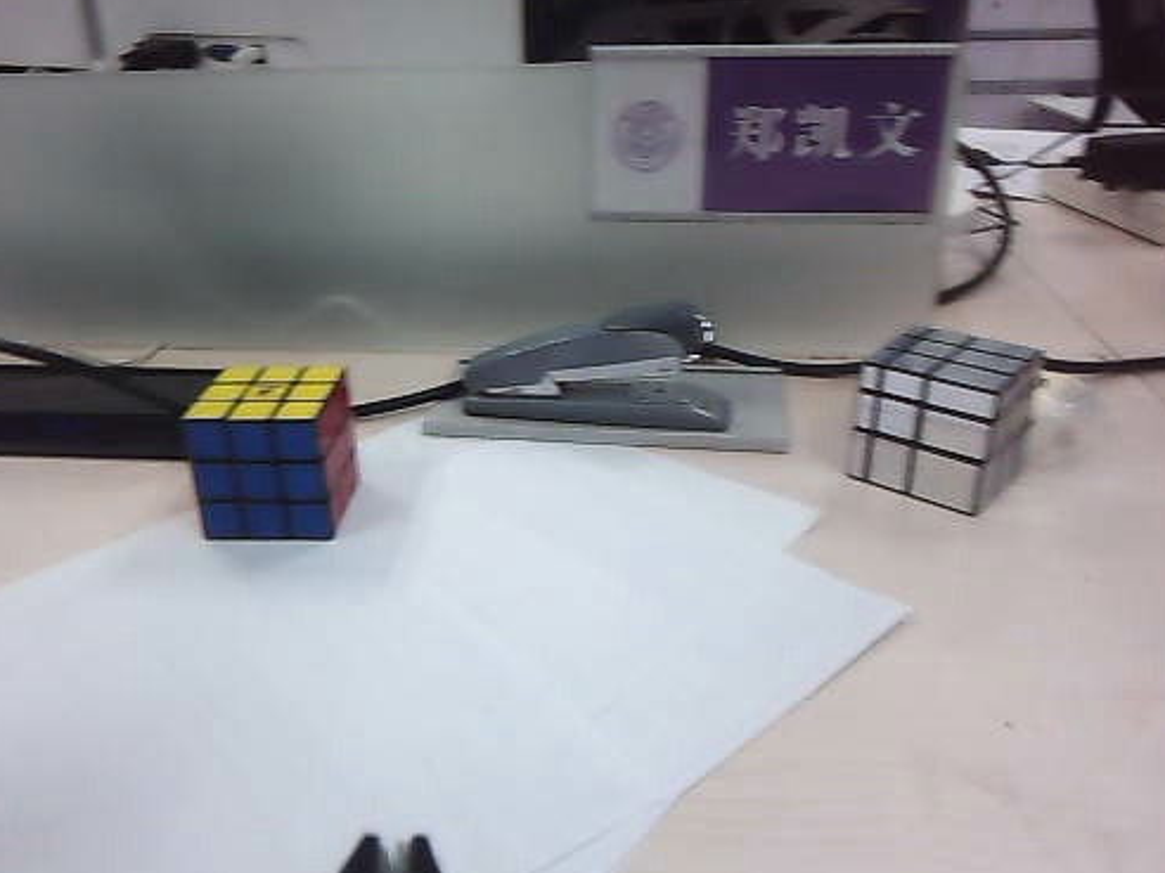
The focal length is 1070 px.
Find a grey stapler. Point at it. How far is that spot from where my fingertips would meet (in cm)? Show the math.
Where the fingertips would meet: at (391, 851), depth ≈ 9.6 cm
Grey stapler: at (612, 370), depth ≈ 53.6 cm
Forward = object depth - fingertip depth = 53.6 - 9.6 = 44.0 cm
Right of the fingertips ≈ 6.9 cm
Down from the fingertips ≈ -6.8 cm
Straight-line distance = √(forward² + right² + down²) = √(44.0² + 6.9² + (-6.8)²) = 45.1 cm
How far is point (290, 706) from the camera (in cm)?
36.4
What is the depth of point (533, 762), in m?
0.335
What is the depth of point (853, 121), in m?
0.550
